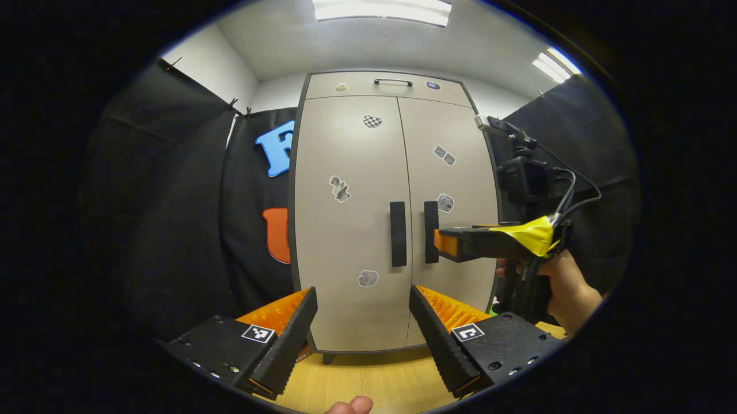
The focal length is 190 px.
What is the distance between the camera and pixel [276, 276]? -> 77.7 centimeters.
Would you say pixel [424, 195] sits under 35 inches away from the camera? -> Yep.
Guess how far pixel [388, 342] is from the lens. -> 36.9 centimeters.
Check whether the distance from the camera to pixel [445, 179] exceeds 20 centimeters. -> Yep.
